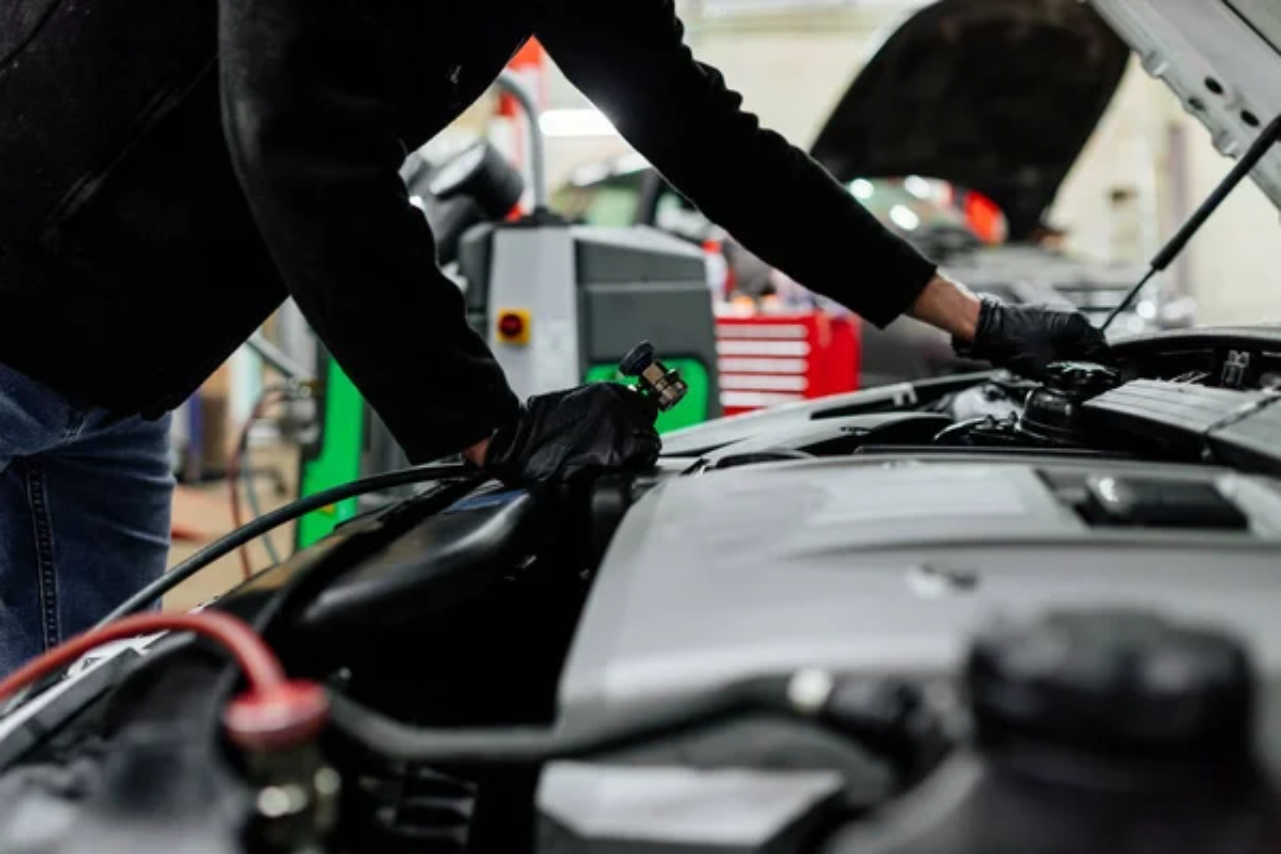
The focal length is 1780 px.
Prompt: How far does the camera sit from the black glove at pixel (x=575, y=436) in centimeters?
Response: 128

